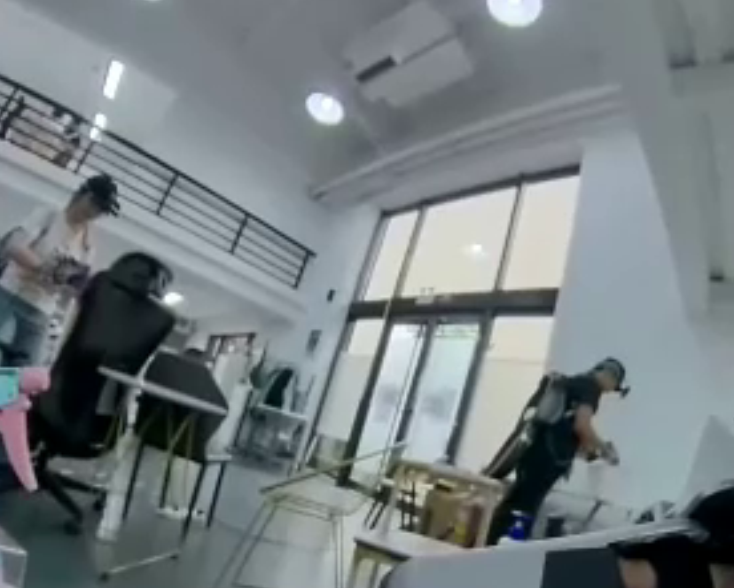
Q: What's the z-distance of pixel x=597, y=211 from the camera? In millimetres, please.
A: Roughly 3739 mm.
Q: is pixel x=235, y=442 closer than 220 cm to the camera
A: no
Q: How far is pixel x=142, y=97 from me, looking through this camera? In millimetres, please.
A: The depth is 5719 mm.
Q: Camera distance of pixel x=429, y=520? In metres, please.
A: That's 2.731 m.
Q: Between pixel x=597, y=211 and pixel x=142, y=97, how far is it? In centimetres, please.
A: Estimated: 625.4 cm.
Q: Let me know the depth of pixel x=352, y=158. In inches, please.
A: It's about 273.0 in away.
